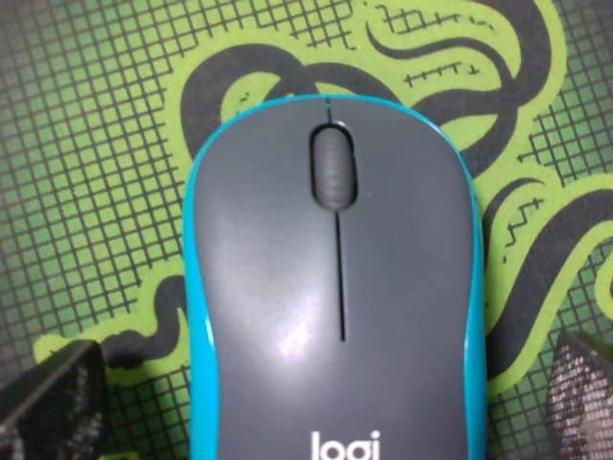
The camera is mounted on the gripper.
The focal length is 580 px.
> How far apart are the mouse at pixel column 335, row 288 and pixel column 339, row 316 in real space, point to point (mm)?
5
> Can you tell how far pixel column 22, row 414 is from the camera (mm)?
95
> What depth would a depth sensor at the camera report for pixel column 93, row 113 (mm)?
132
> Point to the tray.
No tray visible.
